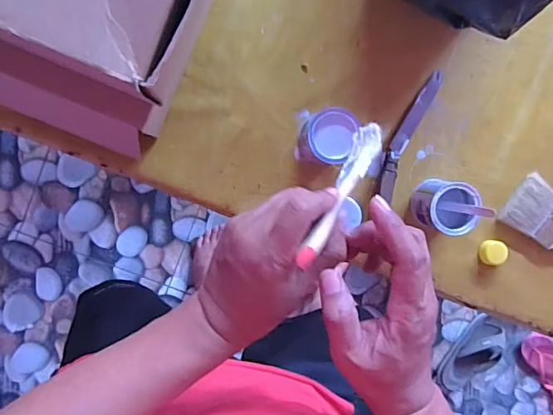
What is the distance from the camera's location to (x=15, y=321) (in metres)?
1.25

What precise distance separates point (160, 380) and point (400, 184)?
1.143ft

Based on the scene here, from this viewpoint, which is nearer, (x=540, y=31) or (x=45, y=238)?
(x=540, y=31)

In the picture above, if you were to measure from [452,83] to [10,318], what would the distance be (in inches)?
47.71

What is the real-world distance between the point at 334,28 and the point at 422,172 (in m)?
0.19

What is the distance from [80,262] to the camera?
1.25 m

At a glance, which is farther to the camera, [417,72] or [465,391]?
[465,391]

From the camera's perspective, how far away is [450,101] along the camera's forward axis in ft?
1.83

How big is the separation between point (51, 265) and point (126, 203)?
250 mm

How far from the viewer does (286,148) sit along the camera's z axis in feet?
1.79

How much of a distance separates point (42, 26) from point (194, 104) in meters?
0.22

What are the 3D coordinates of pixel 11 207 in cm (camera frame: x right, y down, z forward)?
(-66.8, -0.1, 121.1)

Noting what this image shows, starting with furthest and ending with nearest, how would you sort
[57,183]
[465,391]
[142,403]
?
[465,391] > [57,183] > [142,403]

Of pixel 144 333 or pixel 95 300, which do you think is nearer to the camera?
pixel 144 333

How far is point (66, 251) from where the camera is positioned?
1240 mm

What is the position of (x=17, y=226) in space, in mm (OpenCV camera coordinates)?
(-657, 47, 1216)

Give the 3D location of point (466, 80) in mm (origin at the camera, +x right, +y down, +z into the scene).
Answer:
(219, -146, 556)

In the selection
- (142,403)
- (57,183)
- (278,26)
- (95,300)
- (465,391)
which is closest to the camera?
(142,403)

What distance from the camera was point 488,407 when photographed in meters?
1.38

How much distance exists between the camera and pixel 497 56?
0.56 metres

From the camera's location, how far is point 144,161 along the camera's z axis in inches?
20.73

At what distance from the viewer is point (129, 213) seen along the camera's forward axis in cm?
124.7

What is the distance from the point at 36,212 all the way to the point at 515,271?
1102 mm
